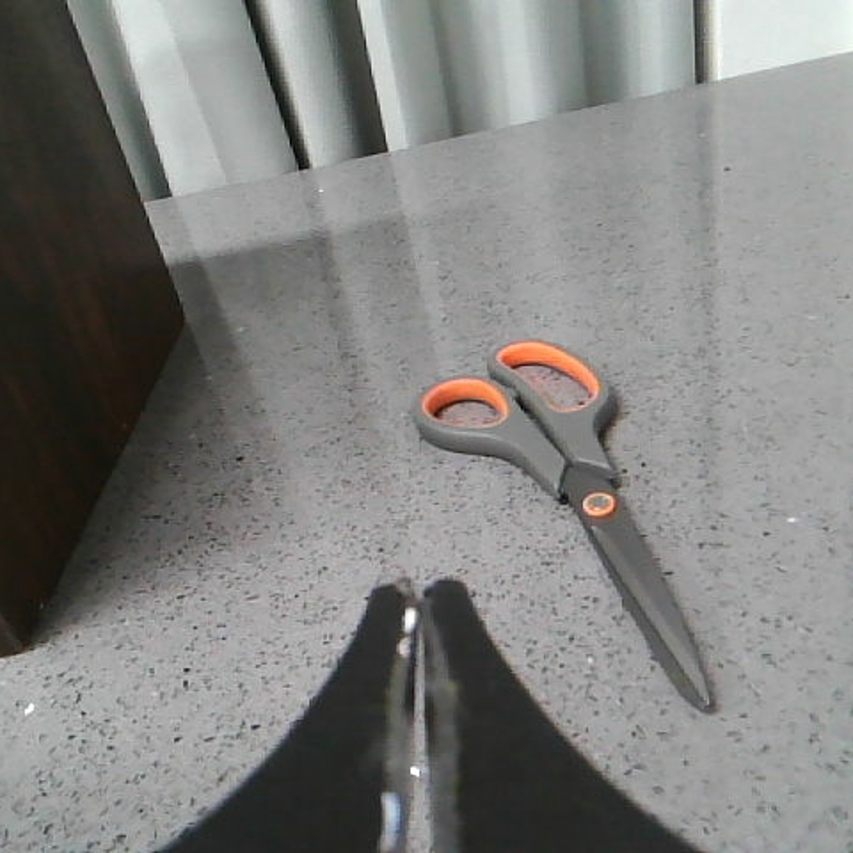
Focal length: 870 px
> How much reach is still needed along the approach axis to get level with the scissors located at <546, 436>? Tell me briefly.
21.7cm more.
> Estimate how far the scissors located at <546, 436> sits to the left or right of the gripper tips. Tell me briefly.
My estimate is 5.3cm right.
